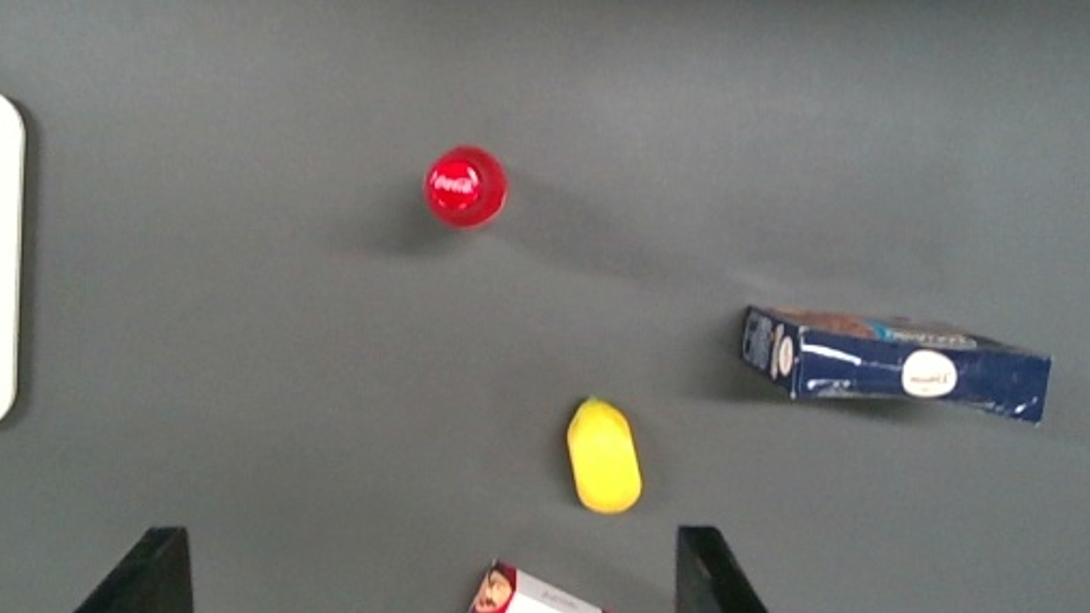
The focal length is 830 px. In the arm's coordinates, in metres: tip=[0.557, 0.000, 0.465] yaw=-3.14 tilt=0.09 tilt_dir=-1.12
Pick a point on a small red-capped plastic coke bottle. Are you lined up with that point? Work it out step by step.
Small red-capped plastic coke bottle: pixel (463, 187)
Going straight down, the gripper lands at: (493, 302)
Error right in the image ≈ -0.014 m
Error up in the image ≈ 0.081 m
Image right, in the arm's axes = (cos(yaw), sin(yaw)) = (cos(-3.14), sin(-3.14)) = (-1.000, -0.002)
Image up, in the arm's axes = (-sin(yaw), cos(yaw)) = (0.002, -1.000)
Move = error right × image right + error up × image up = -0.014 × (-1.000, -0.002) + 0.081 × (0.002, -1.000) = (0.014, -0.081) m
Target = tip + move = (0.557, 0.000) + (0.014, -0.081) = (0.571, -0.081) m
Length of the move = √(0.014² + (-0.081)²) = 0.082 m
Lined up (within 0.02 m)? 0.082 ≥ 0.02, so no
